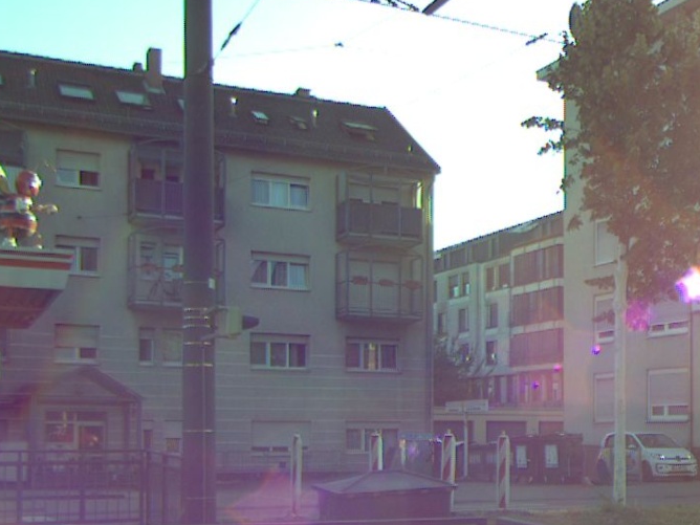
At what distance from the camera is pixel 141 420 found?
37.5 meters

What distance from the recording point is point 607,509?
14408mm

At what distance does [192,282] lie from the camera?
13060 mm

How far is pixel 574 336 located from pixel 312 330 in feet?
32.9

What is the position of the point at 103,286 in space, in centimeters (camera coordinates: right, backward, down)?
(-855, -3758, 93)

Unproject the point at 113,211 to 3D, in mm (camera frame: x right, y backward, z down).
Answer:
(-8207, -38104, -1601)

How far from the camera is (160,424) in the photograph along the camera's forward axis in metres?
37.7

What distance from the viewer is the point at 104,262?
1486 inches

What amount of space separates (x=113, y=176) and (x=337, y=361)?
10.3 m

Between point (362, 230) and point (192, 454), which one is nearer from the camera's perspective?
point (192, 454)

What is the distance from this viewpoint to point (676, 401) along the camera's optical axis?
32102mm

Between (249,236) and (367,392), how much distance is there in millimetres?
7283

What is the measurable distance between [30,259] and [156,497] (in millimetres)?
12820

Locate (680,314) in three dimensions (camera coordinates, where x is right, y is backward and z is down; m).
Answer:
(10.66, -32.46, 1.56)

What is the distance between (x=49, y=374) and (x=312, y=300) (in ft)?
34.3

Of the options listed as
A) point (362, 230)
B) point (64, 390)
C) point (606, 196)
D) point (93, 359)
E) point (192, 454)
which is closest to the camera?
point (192, 454)

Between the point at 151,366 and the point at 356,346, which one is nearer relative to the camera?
the point at 151,366

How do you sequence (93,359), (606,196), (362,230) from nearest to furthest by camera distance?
1. (606,196)
2. (93,359)
3. (362,230)

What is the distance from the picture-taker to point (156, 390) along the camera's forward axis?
3772cm

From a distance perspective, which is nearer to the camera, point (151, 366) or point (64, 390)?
point (64, 390)

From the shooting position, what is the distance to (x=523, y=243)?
3097 inches

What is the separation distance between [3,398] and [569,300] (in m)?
20.0

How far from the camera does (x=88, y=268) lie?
37555mm
